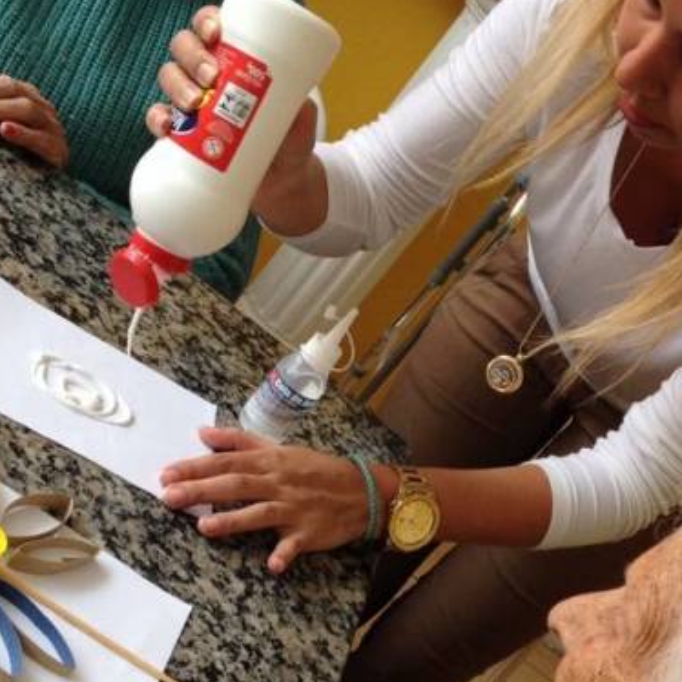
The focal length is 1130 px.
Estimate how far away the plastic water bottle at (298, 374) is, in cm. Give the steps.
Edge pixels: (358, 310), (249, 432)
Physical span ≈ 14.6 cm
Span in the image = √((358 - 249)² + (432 - 310)²) = 164 px
Distance from the camera = focal length · physical span / span in the image = 1130 · 14.6 / 164 = 100.6 cm
